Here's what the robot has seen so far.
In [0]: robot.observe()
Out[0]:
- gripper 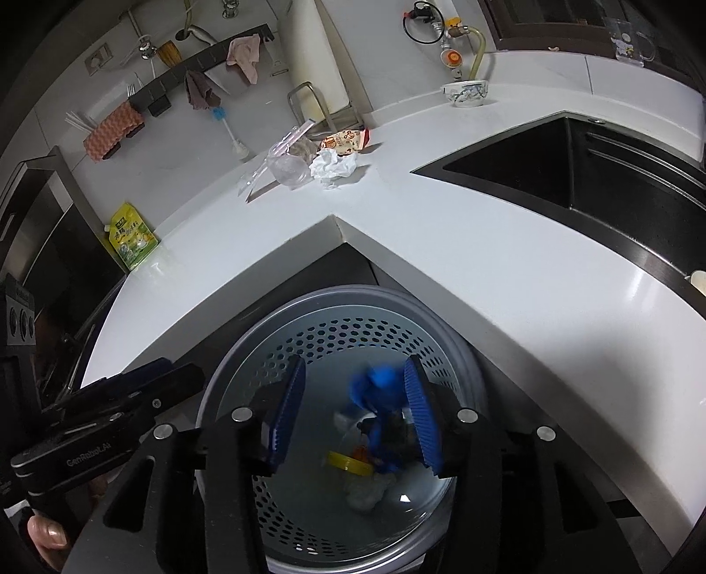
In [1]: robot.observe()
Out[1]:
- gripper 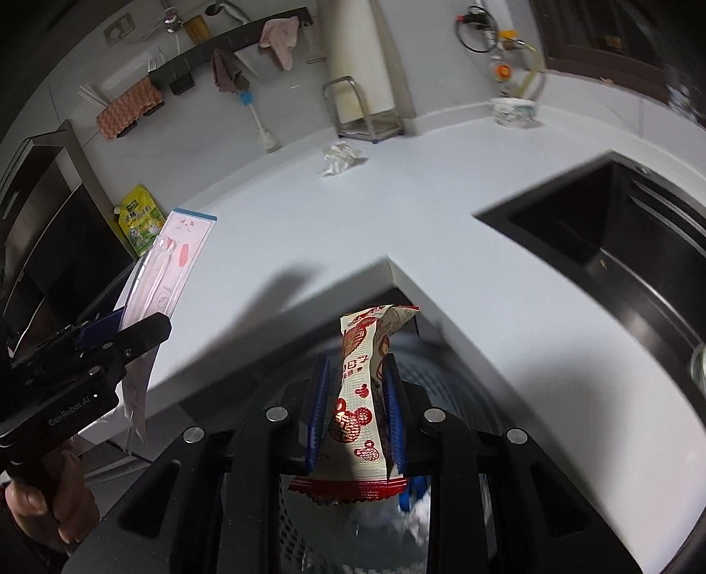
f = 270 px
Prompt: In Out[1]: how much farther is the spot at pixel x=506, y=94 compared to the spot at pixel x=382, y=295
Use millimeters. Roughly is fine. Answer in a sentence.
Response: Measured from the camera, the spot at pixel x=506, y=94 sits behind the spot at pixel x=382, y=295 by 180 mm.

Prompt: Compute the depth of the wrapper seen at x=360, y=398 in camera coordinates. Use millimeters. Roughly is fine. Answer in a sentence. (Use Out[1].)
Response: Seen from the camera, the wrapper seen at x=360, y=398 lies at a depth of 93 mm.

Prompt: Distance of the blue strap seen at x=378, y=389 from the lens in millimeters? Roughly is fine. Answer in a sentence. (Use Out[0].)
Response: From the lens, the blue strap seen at x=378, y=389 is about 334 mm away.

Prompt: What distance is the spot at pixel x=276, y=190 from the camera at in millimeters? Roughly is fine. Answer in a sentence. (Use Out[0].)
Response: The distance between the camera and the spot at pixel x=276, y=190 comes out to 417 mm.

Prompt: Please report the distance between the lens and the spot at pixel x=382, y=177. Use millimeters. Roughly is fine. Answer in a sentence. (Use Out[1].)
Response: The spot at pixel x=382, y=177 sits 366 mm from the camera.

